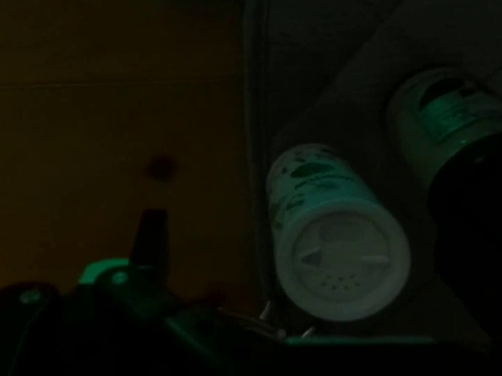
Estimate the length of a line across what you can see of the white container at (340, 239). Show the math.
Real span ≈ 4.0 cm
Opposite edges: (277, 278), (375, 196)
Span in pixels = sqrt((375 - 277)^2 + (278 - 196)^2) = 128 px
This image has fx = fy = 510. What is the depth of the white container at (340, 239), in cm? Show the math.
Depth = focal length * real span / span in pixels = 510 * 4.0 / 128 = 15.9 cm
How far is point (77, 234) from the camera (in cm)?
26.5
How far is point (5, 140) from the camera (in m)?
0.254
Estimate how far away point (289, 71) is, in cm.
23.5
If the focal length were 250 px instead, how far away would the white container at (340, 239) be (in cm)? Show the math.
Depth = focal length * real span / span in pixels = 250 * 4.0 / 128 = 7.8 cm
